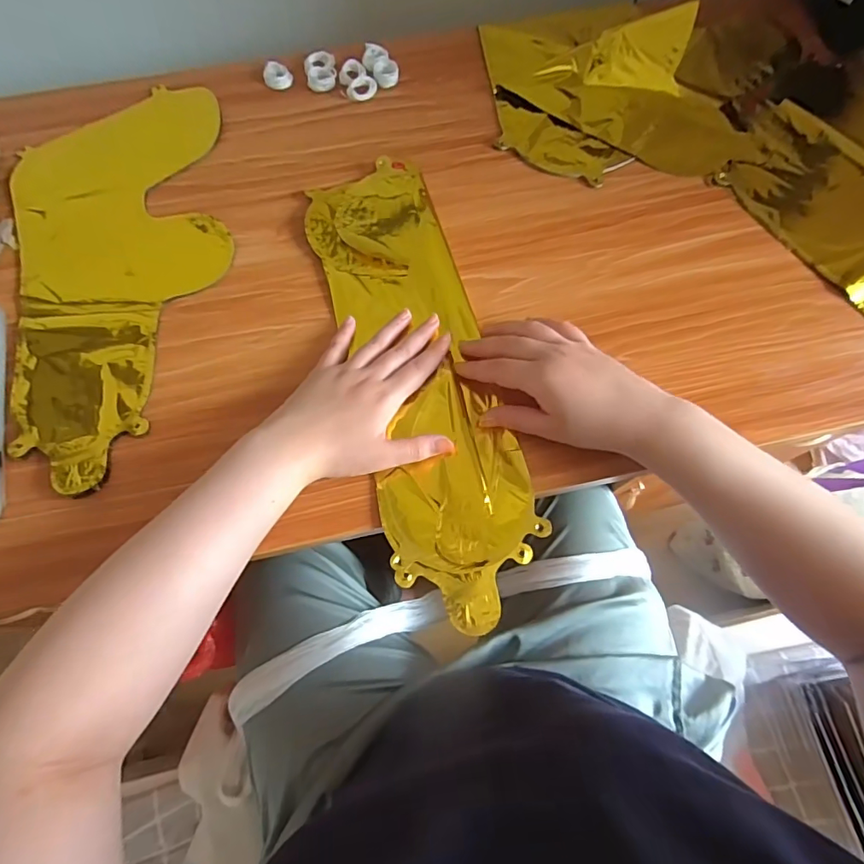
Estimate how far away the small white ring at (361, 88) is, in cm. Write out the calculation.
Edge pixels: (346, 89), (378, 89)
Physical size ≈ 3.5 cm
Size in pixels = 378 - 346 = 32 px
Focal length ≈ 490 px
Depth = focal length · physical size / size in pixels = 490 · 3.5 / 32 = 53.6 cm
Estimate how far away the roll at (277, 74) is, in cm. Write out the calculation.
Edge pixels: (262, 75), (293, 75)
Physical size ≈ 3.4 cm
Size in pixels = 293 - 262 = 31 px
Depth = focal length · physical size / size in pixels = 490 · 3.4 / 31 = 53.7 cm
